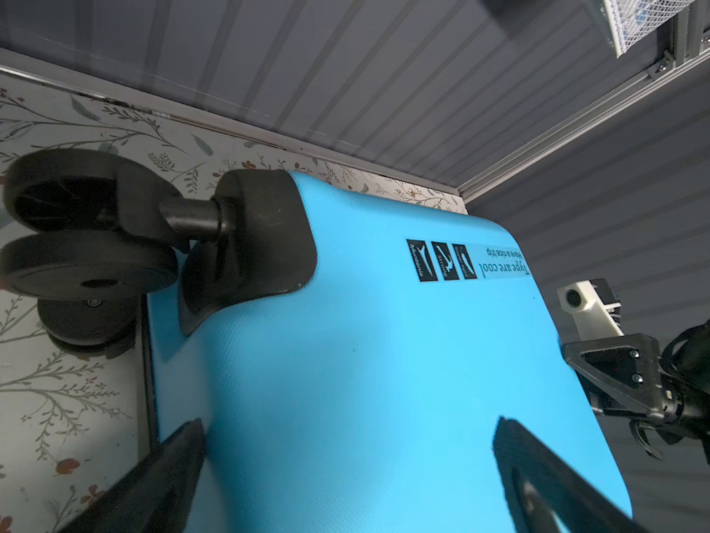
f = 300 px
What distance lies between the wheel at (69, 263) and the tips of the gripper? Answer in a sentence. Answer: Right now, the wheel at (69, 263) is 10.0 cm from the gripper tips.
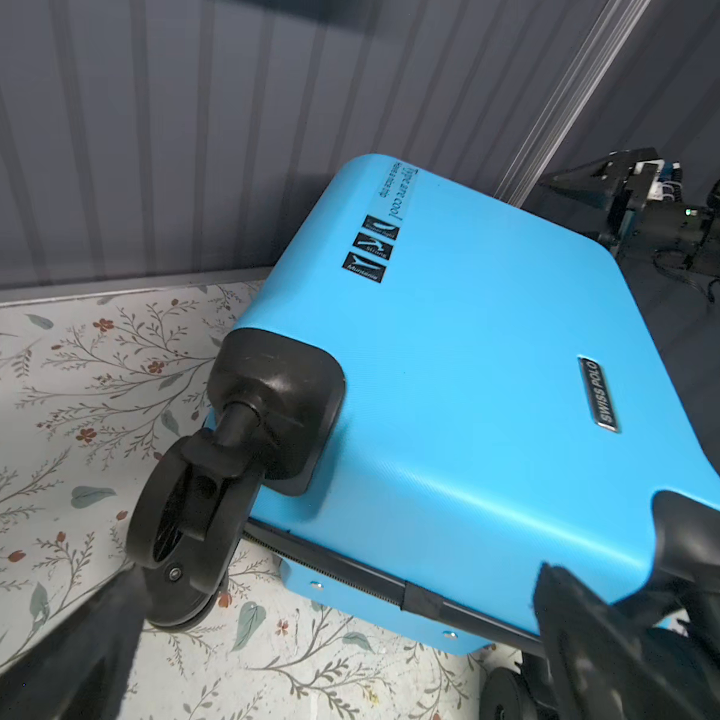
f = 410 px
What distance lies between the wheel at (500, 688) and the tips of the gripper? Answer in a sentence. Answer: Right now, the wheel at (500, 688) is 28.0 cm from the gripper tips.
